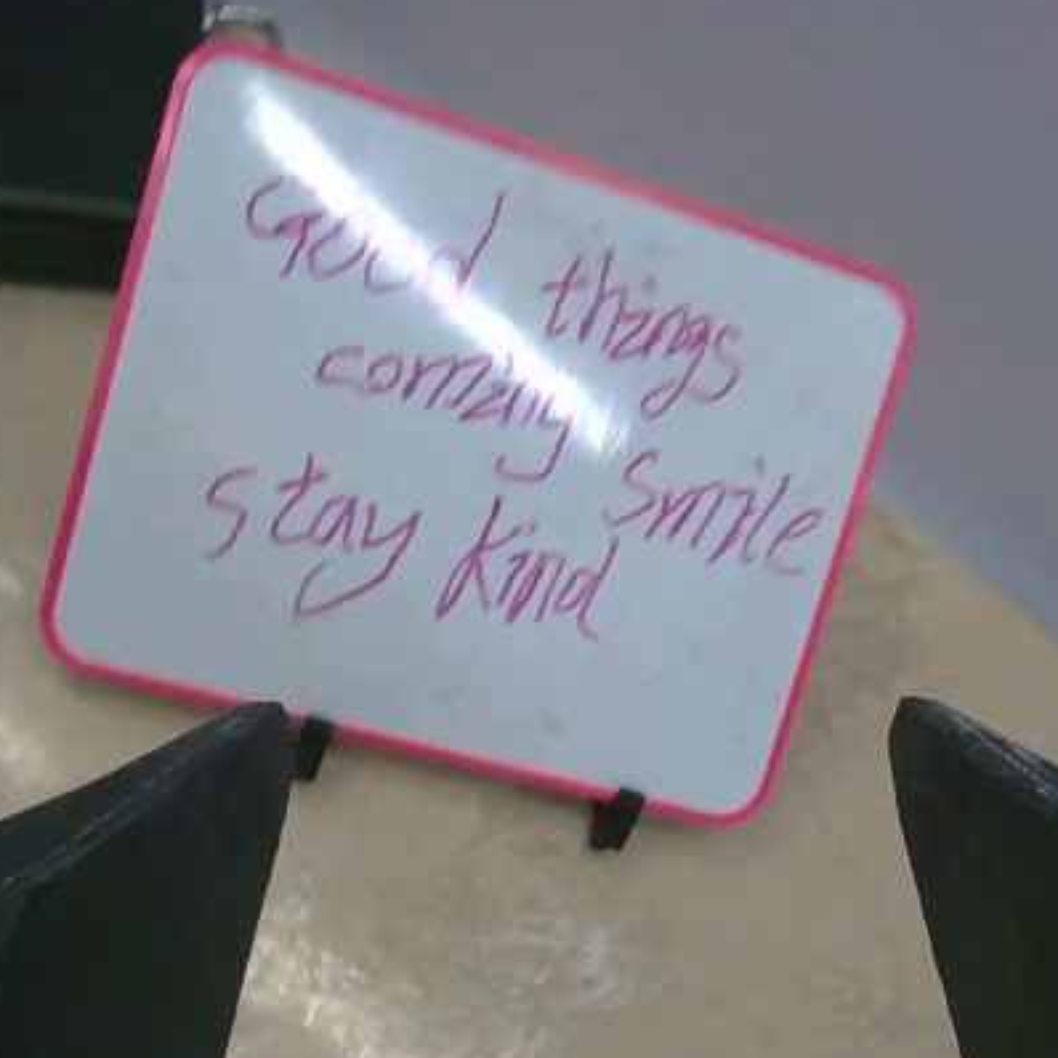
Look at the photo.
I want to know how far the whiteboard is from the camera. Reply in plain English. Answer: It's about 0.477 m away.
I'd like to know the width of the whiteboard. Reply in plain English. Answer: About 0.347 m.
